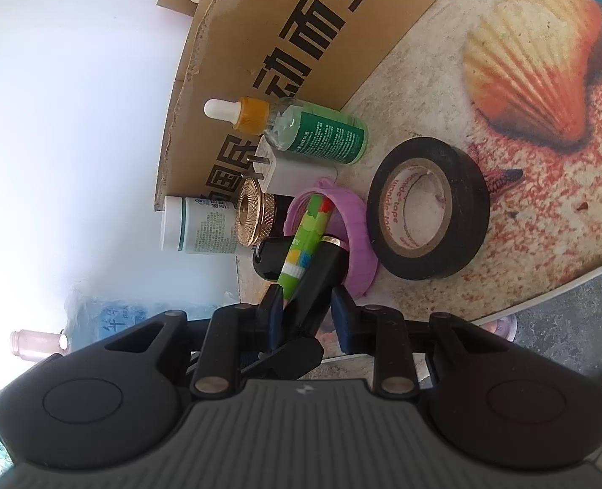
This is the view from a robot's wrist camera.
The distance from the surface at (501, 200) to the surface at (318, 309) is 9.9 cm.
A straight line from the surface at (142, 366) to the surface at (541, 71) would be 16.8 cm long.
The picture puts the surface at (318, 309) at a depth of 15.4 cm.
